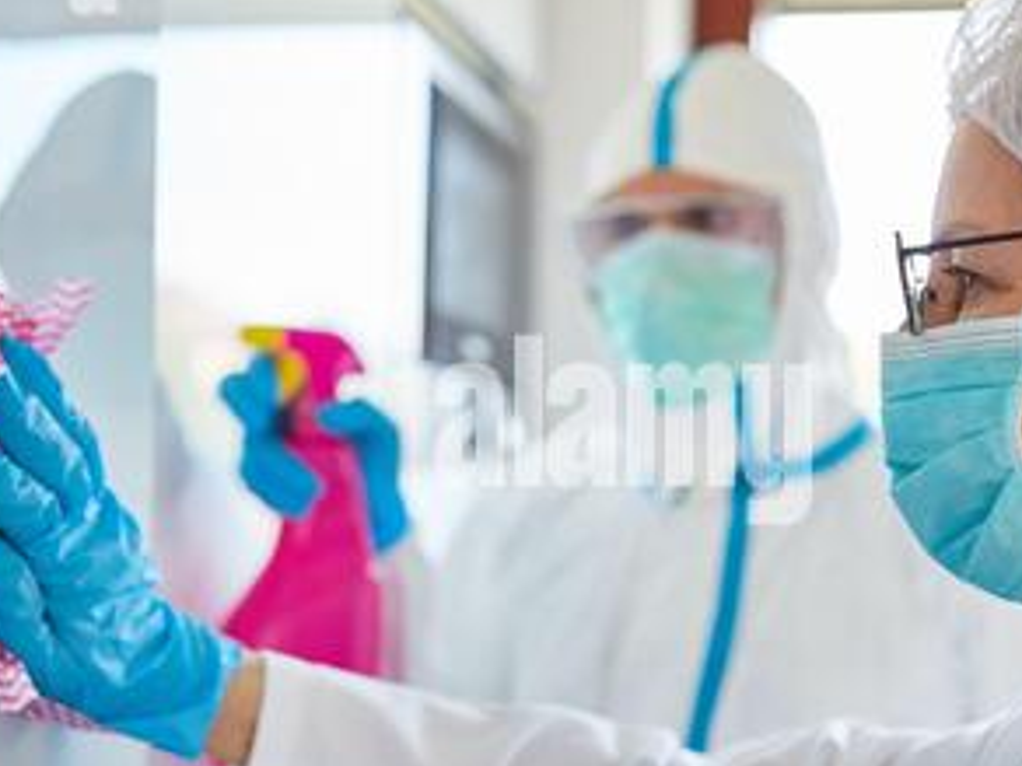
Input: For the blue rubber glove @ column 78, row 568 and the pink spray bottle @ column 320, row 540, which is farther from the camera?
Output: pink spray bottle
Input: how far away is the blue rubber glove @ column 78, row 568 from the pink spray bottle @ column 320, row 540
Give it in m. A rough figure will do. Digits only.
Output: 0.52
